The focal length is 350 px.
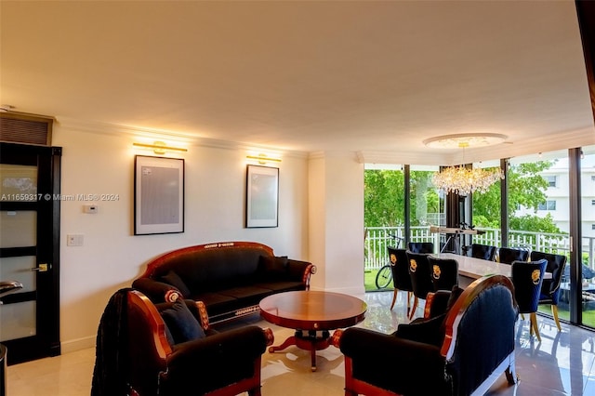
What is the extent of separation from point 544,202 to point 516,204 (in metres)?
0.41

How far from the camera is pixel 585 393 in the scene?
2.78 m

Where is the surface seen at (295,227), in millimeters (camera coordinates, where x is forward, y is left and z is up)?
(5906, 39, -488)

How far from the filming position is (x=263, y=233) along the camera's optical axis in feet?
18.0

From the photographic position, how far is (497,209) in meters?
5.66

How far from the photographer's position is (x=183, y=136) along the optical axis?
453 centimetres

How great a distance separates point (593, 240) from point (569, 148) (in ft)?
3.87

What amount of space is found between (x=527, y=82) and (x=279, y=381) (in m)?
3.03

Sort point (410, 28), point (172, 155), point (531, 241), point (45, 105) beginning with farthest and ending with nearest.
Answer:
point (531, 241)
point (172, 155)
point (45, 105)
point (410, 28)

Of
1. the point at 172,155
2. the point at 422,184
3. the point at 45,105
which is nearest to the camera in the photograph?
the point at 45,105

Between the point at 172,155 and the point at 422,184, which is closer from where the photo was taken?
the point at 172,155

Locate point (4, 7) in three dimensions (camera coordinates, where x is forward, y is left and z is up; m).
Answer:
(1.56, 1.29, 0.84)

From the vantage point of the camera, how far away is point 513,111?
3.26 metres

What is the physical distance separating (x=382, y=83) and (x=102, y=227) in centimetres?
330

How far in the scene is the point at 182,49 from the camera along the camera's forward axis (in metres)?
1.97

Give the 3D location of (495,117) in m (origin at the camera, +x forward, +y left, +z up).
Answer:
(3.50, -1.96, 0.79)

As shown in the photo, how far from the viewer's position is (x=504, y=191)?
5.43 m

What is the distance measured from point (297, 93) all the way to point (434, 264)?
2.58 metres

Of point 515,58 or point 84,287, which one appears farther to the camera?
point 84,287

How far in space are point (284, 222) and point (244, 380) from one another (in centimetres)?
338

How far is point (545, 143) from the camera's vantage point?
4590mm

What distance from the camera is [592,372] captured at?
3133mm

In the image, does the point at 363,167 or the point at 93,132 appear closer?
the point at 93,132
